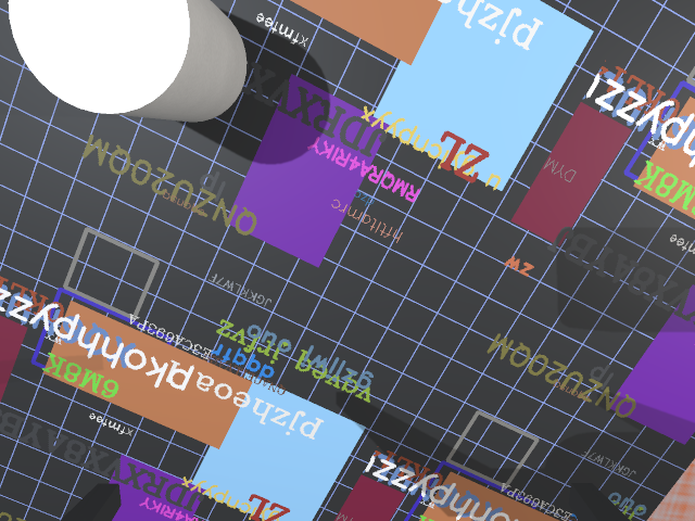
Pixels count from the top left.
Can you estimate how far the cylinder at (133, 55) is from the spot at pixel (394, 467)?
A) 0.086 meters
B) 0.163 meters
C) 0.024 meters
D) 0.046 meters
B
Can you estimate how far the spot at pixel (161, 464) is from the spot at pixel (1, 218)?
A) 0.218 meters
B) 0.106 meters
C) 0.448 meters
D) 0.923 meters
B
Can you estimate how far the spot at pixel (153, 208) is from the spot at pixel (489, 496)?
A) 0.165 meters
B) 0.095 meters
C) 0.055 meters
A
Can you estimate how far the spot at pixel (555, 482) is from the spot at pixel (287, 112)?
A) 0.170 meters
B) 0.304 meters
A
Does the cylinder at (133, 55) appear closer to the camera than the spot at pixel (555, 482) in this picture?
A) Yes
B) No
A
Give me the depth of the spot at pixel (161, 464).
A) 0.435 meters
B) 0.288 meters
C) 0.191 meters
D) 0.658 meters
C
